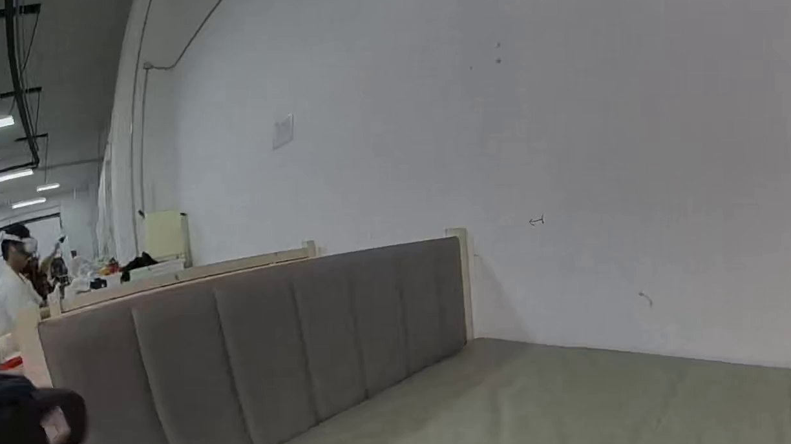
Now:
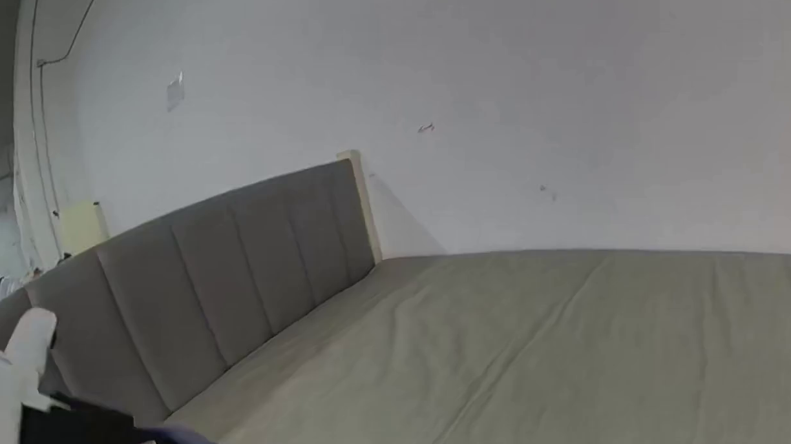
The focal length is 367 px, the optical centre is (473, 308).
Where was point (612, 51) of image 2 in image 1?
[719, 168]
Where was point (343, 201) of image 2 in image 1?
[447, 276]
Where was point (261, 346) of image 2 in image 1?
[354, 407]
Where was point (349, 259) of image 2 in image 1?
[445, 334]
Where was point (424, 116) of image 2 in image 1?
[535, 207]
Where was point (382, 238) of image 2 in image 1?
[475, 317]
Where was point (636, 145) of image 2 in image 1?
[732, 261]
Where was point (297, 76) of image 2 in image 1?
[412, 144]
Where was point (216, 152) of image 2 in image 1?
[316, 199]
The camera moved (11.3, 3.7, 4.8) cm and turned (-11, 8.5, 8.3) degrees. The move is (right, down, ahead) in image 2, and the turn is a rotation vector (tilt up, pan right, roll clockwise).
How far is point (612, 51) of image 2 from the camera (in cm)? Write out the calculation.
In image 1: (719, 168)
Lens distortion: too large to triangulate
Depth by eye ≈ 71.7 cm
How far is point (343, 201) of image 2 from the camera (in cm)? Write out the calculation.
In image 1: (447, 276)
Lens distortion: too large to triangulate
Depth by eye ≈ 102.4 cm
